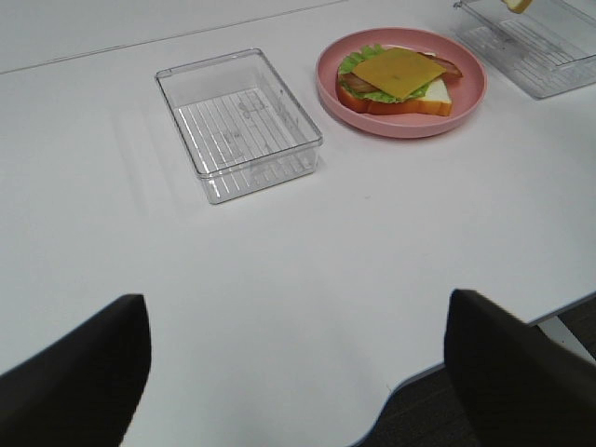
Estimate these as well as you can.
Do you know how wide the sandwich at [396, 79] is? Measure in cm. Say it as you would aloud.
Thirteen centimetres.
What's the range from the camera to the sandwich at [396, 79]? Measure in cm. Say it as you would aloud.
Fifty-six centimetres.
From the plate at [467, 90], how far is the sandwich at [396, 79]? Measure in cm. Say it as you would aloud.
Nine centimetres.
How far from the camera would you say the plate is? Measure in cm. Say it as you would aloud.
Fifty-seven centimetres.
